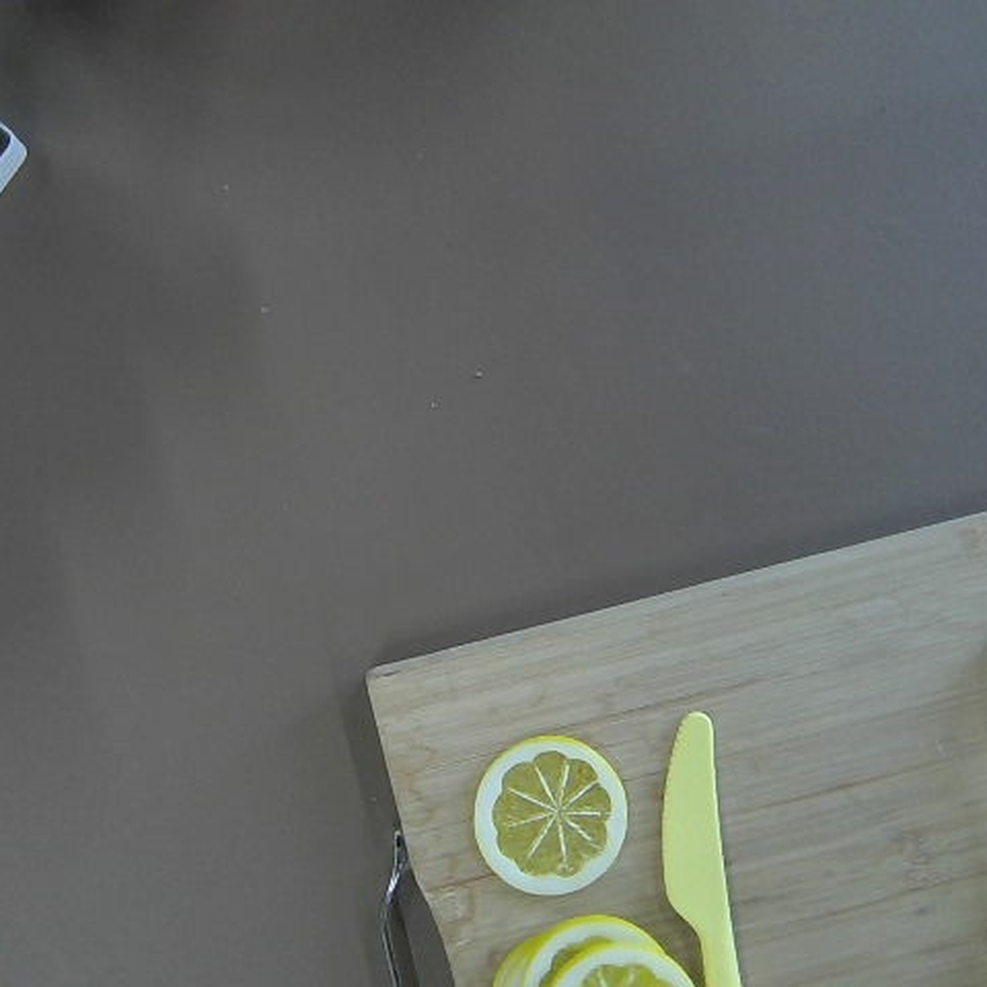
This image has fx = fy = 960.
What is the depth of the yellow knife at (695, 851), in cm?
37.1
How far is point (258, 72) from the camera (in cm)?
39.3
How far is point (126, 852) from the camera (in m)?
0.380
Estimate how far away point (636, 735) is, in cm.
36.4
